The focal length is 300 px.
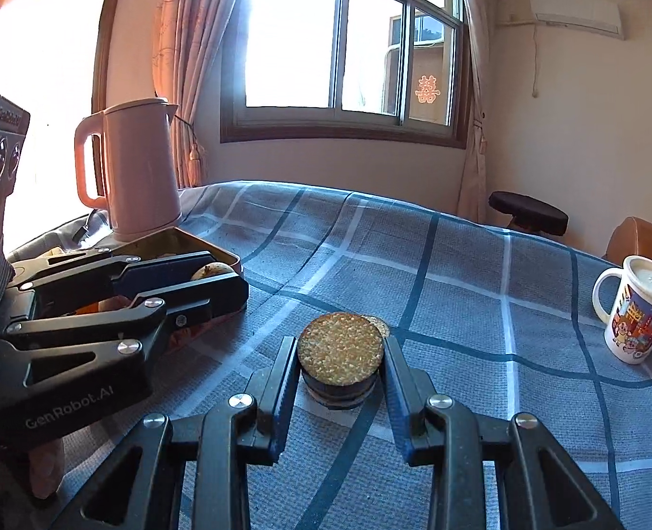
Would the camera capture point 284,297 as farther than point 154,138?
No

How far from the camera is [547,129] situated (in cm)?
158.6

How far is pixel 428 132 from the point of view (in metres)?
1.789

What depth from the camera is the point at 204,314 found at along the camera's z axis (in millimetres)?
111

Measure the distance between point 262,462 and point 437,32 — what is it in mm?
2452

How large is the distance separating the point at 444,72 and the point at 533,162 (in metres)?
0.982

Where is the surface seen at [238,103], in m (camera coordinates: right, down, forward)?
(-0.375, -0.683, 1.069)

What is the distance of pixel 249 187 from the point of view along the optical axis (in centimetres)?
47.4

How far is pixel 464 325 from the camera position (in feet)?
0.834

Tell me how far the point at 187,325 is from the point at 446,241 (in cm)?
32.1

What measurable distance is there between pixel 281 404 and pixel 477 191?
2372mm

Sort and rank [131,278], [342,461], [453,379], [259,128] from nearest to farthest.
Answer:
[131,278] → [342,461] → [453,379] → [259,128]

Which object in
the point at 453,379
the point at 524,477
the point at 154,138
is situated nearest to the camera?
the point at 524,477

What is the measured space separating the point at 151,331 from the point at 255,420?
0.047 m

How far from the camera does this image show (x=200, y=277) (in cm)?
13.3

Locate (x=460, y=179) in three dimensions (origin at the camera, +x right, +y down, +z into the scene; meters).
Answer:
(1.084, -0.695, 2.127)

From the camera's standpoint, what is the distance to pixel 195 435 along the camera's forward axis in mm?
66

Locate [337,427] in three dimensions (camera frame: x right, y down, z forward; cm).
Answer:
(0.7, 10.2, 16.4)

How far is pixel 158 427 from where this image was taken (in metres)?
0.062

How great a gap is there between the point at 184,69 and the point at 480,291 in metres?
1.117

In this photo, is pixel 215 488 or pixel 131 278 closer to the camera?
pixel 215 488

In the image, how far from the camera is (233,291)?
0.415 feet

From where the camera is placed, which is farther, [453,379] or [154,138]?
[154,138]
